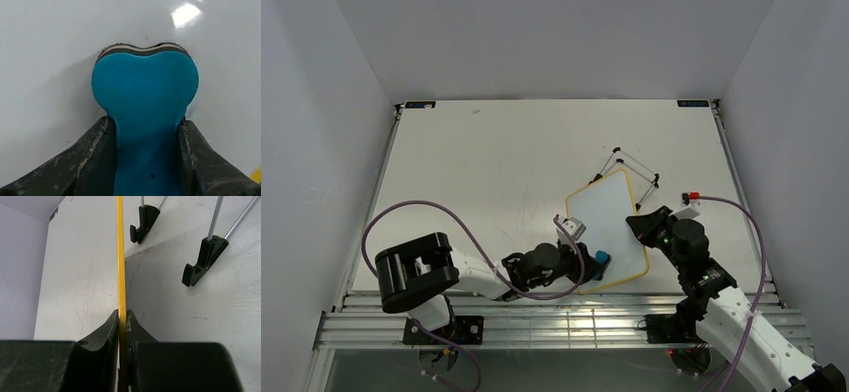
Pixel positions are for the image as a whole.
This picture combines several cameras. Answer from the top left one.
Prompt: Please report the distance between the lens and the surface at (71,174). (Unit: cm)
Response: 9.1

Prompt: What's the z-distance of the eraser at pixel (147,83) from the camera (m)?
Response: 0.131

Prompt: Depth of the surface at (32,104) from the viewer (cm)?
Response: 15.7

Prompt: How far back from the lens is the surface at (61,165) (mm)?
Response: 99

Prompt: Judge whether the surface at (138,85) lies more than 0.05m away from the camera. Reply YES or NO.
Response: YES

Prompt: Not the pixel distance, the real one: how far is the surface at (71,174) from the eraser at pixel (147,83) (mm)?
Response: 50

